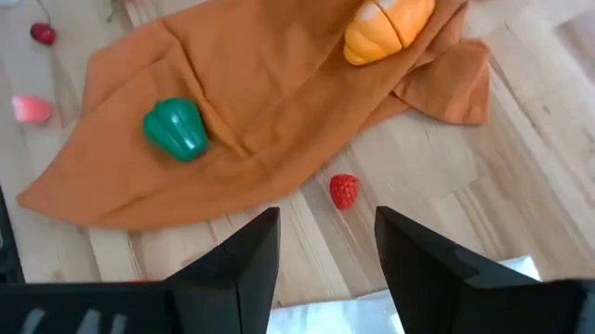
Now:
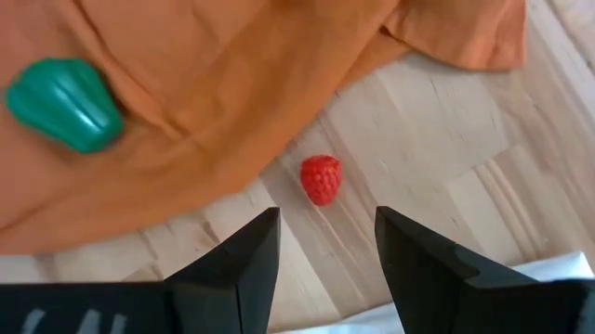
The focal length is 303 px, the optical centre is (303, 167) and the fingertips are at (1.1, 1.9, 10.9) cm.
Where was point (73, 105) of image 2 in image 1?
[181, 129]
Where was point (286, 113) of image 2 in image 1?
[323, 144]
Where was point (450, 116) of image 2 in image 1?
[437, 154]
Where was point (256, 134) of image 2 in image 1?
[301, 156]
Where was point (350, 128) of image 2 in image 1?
[367, 157]
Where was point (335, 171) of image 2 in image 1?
[354, 185]
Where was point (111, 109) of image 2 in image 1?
[202, 134]
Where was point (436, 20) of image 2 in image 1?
[428, 89]
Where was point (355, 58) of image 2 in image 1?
[373, 110]
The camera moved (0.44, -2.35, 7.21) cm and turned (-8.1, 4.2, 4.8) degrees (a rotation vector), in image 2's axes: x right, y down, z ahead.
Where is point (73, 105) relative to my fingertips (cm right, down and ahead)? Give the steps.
Same point in image 1: (181, 129)
Lens distortion: small
Without the rotation = (181, 129) rotated by (8.1, -4.2, -4.8) degrees = (146, 94)
Shift in x = 146 - 73 = 73 px
Pixels from centre = 146 - 303 = -157 px
Depth = (focal length * move right - pixels from centre * move ahead) / shift = (303 * 0.44 - (-157) * 7.21) / 73 = (133.32 - (-1131.97)) / 73 = 1265.29 / 73 = 17.3 cm
Right of the camera ~ -13.3 cm
Down from the camera ~ -3.6 cm
Offset = (right, down, depth) - fingertips = (-13.3, -3.6, 17.3) - (1.1, 1.9, 10.9) = (-14.4, -5.5, 6.4) cm
Between the fingers? no
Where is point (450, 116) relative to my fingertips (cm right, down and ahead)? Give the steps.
Same point in image 1: (437, 154)
Lens distortion: small
Without the rotation = (437, 154) rotated by (8.1, -4.2, -4.8) degrees = (410, 101)
Shift in x = 410 - 450 = -40 px
Pixels from centre = 410 - 303 = 107 px
Depth = (focal length * move right - pixels from centre * move ahead) / shift = (303 * 0.44 - 107 * 7.21) / (-40) = (133.32 - 771.47) / (-40) = -638.15 / (-40) = 16.0 cm
Right of the camera = (x - centre x) * depth / focal length = (450 - 303) * 16.0 / 303 = 7.8 cm
Down from the camera = (y - centre y) * depth / focal length = (116 - 167) * 16.0 / 303 = -2.7 cm
Offset = (right, down, depth) - fingertips = (7.8, -2.7, 16.0) - (1.1, 1.9, 10.9) = (6.7, -4.6, 5.1) cm
Between the fingers? no
